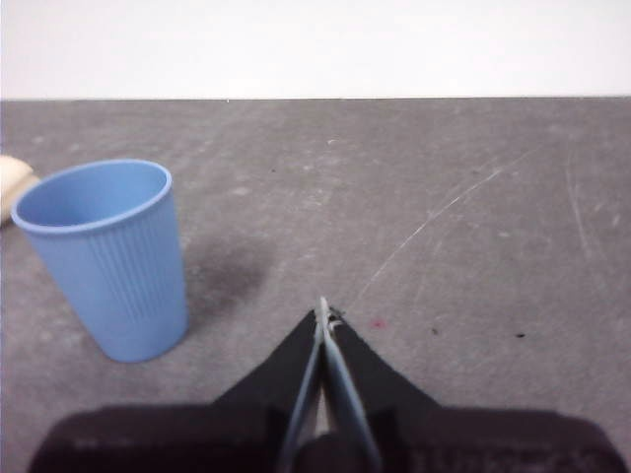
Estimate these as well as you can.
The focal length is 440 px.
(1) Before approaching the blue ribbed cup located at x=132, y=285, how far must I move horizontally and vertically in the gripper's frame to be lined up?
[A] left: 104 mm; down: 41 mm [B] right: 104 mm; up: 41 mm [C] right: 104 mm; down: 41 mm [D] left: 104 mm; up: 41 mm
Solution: A
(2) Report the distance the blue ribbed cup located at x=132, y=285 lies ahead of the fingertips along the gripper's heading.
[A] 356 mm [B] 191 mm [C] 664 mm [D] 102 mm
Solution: D
